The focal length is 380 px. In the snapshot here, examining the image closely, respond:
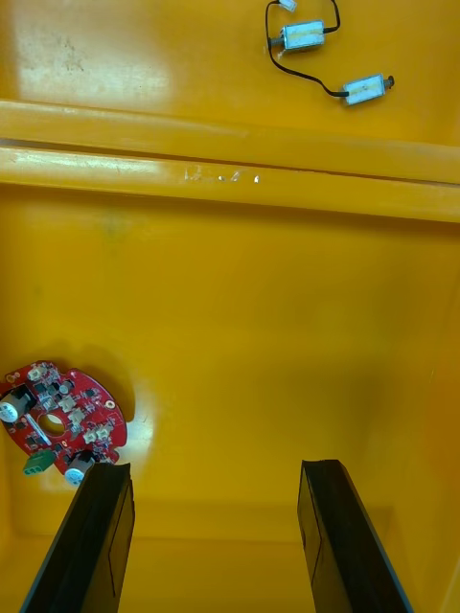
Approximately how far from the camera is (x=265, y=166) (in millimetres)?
158

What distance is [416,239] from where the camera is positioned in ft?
0.767

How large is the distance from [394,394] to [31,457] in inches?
10.34

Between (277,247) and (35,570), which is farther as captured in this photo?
(35,570)

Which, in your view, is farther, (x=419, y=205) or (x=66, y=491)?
(x=66, y=491)

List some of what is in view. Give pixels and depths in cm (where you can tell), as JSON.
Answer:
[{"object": "black cable", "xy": [330, 93]}, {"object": "red circuit board", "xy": [62, 418], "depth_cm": 25.4}]

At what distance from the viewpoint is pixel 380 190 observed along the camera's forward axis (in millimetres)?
161

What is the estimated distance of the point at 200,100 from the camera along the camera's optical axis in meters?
0.207

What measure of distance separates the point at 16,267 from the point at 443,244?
268 millimetres

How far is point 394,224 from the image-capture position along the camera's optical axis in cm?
23.0

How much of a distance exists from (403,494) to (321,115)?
28.0 cm

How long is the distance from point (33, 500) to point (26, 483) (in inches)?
0.67

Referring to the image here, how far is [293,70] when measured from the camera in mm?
204

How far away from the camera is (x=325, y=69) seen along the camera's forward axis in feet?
0.669

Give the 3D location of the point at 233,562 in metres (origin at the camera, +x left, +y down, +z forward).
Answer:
(-0.010, 0.209, 0.293)

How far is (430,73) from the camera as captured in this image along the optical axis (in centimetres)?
20.6

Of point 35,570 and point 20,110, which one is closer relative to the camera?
point 20,110

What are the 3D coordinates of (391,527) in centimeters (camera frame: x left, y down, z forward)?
(-13.6, 18.4, 29.7)
